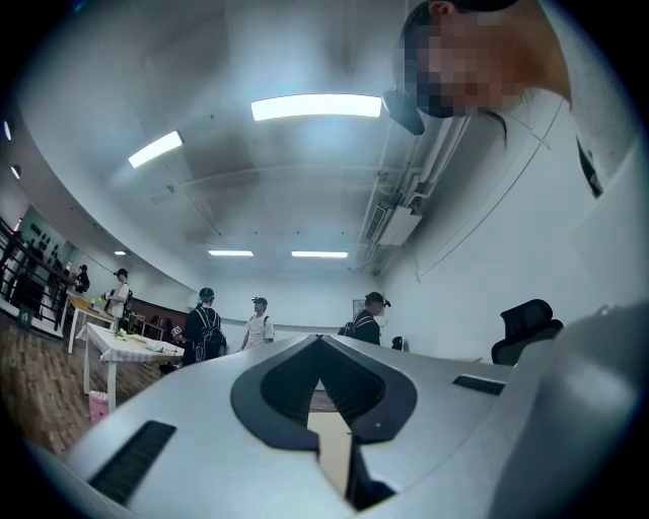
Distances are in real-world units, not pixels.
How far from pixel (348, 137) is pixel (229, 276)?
17.0 feet.

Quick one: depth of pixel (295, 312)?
14.2 feet.

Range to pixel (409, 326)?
9.5 feet.

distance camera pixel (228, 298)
14.5 feet.

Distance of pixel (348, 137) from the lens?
6.2 feet.

